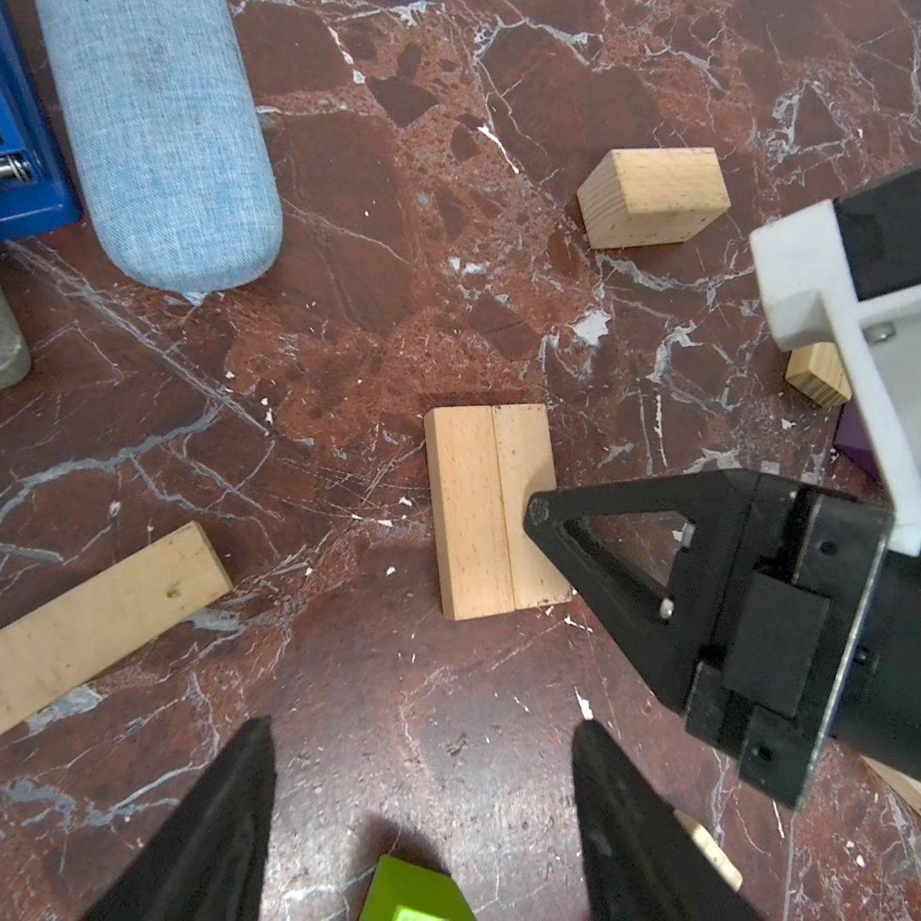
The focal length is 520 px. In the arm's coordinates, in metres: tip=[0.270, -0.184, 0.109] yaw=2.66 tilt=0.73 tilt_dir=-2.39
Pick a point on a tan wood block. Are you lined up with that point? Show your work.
Tan wood block: at (61, 644)
Going straight down, the gripper lands at: (343, 669)
Error right in the picture ~ -0.087 m
Error up in the picture ~ 0.012 m
Picture right, in the arm's axes = (cos(yaw), sin(yaw)) = (cos(2.66), sin(2.66)) = (-0.886, 0.463)
Picture up, in the arm's axes = (-sin(yaw), cos(yaw)) = (-0.463, -0.886)
Move = error right * picture right + error up * picture up = -0.087 * (-0.886, 0.463) + 0.012 * (-0.463, -0.886) = (0.072, -0.051) m
Goal = tip + move = (0.270, -0.184) + (0.072, -0.051) = (0.342, -0.235) m
Distance to move = sqrt(0.072**2 + (-0.051)**2) = 0.088 m
Lined up (within 0.02 m)? 0.088 >= 0.02, so no
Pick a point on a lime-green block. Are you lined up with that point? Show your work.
Lime-green block: at (414, 893)
Going straight down, the gripper lands at: (343, 669)
Error right in the picture ~ 0.022 m
Error up in the picture ~ -0.063 m
Picture right, in the arm's axes = (cos(yaw), sin(yaw)) = (cos(2.66), sin(2.66)) = (-0.886, 0.463)
Picture up, in the arm's axes = (-sin(yaw), cos(yaw)) = (-0.463, -0.886)
Move = error right * picture right + error up * picture up = 0.022 * (-0.886, 0.463) + (-0.063) * (-0.463, -0.886) = (0.010, 0.066) m
Goal = tip + move = (0.270, -0.184) + (0.010, 0.066) = (0.280, -0.118) m
Distance to move = sqrt(0.010**2 + 0.066**2) = 0.067 m
Lined up (within 0.02 m)? 0.067 >= 0.02, so no
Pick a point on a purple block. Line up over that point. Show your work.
Purple block: at (849, 443)
Going straight down, the gripper lands at: (343, 669)
Error right in the picture ~ 0.262 m
Error up in the picture ~ 0.095 m
Picture right, in the arm's axes = (cos(yaw), sin(yaw)) = (cos(2.66), sin(2.66)) = (-0.886, 0.463)
Picture up, in the arm's axes = (-sin(yaw), cos(yaw)) = (-0.463, -0.886)
Move = error right * picture right + error up * picture up = 0.262 * (-0.886, 0.463) + 0.095 * (-0.463, -0.886) = (-0.276, 0.037) m
Goal = tip + move = (0.270, -0.184) + (-0.276, 0.037) = (-0.006, -0.147) m
Distance to move = sqrt((-0.276)**2 + 0.037**2) = 0.278 m
Already lined up (within 0.02 m)? 0.278 >= 0.02, so no
